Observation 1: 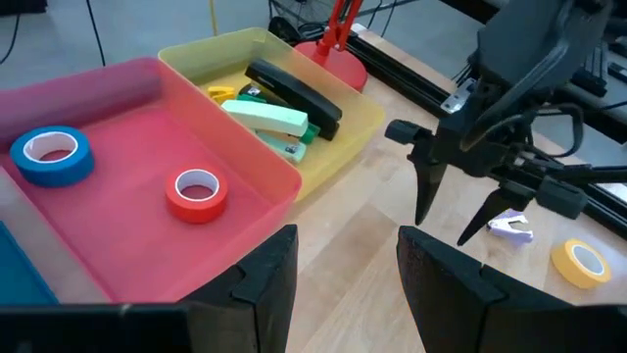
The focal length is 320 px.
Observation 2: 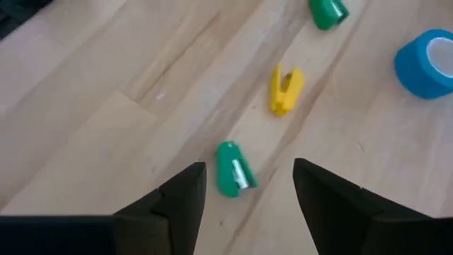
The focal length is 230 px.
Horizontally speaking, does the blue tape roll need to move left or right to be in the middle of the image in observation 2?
left
